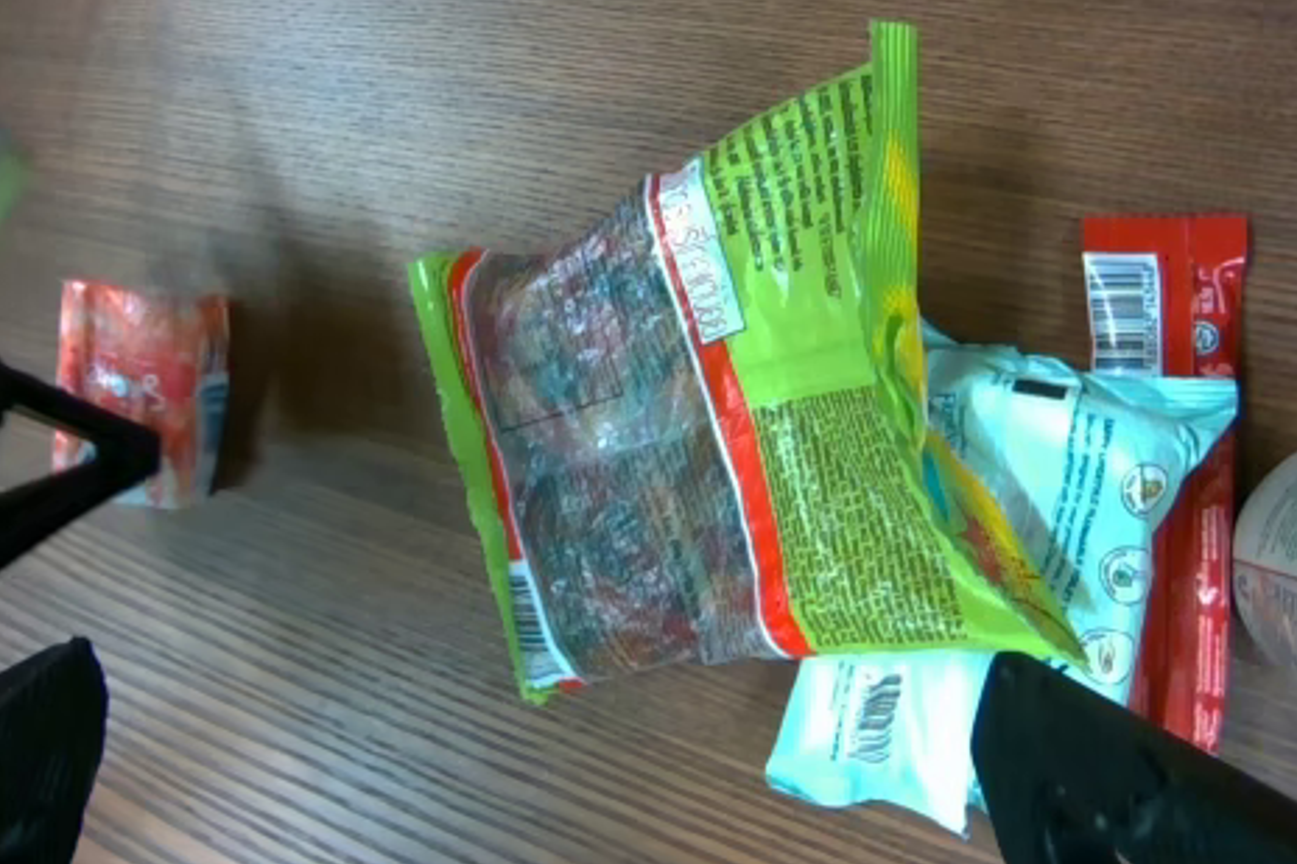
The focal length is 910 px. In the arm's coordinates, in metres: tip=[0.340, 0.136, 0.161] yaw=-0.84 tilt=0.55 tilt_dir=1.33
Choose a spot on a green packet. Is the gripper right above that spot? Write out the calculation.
Green packet: at (730, 515)
Where the gripper would land: (721, 517)
Error right in the image ≈ 0.002 m
Error up in the image ≈ 0.001 m
Image right, in the arm's axes = (cos(yaw), sin(yaw)) = (cos(-0.84), sin(-0.84)) = (0.667, -0.745)
Image up, in the arm's axes = (-sin(yaw), cos(yaw)) = (0.745, 0.667)
Move = error right * image right + error up * image up = 0.002 * (0.667, -0.745) + 0.001 * (0.745, 0.667) = (0.002, -0.001) m
New position = tip + move = (0.340, 0.136) + (0.002, -0.001) = (0.342, 0.135) m
Distance to move = sqrt(0.002^2 + (-0.001)^2) = 0.002 m
Lined up (within 0.02 m)? 0.002 < 0.02, so yes
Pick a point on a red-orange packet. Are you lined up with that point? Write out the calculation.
Red-orange packet: at (1158, 261)
Where the gripper would land: (721, 517)
Error right in the image ≈ 0.101 m
Error up in the image ≈ 0.064 m
Image right, in the arm's axes = (cos(yaw), sin(yaw)) = (cos(-0.84), sin(-0.84)) = (0.667, -0.745)
Image up, in the arm's axes = (-sin(yaw), cos(yaw)) = (0.745, 0.667)
Move = error right * image right + error up * image up = 0.101 * (0.667, -0.745) + 0.064 * (0.745, 0.667) = (0.115, -0.033) m
New position = tip + move = (0.340, 0.136) + (0.115, -0.033) = (0.455, 0.103) m
Distance to move = sqrt(0.115^2 + (-0.033)^2) = 0.120 m
Lined up (within 0.02 m)? 0.120 >= 0.02, so no
